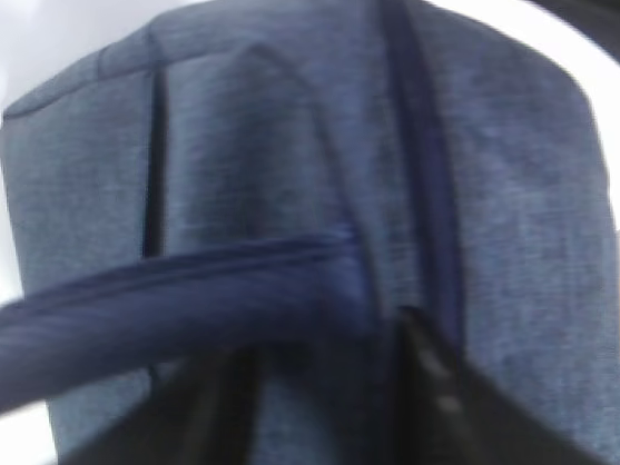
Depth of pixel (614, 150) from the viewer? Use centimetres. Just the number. 44.3
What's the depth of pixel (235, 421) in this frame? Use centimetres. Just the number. 7.6
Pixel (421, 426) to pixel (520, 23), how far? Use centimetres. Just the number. 37.0
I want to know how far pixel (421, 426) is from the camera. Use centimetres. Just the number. 7.5
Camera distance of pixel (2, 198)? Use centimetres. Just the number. 23.6
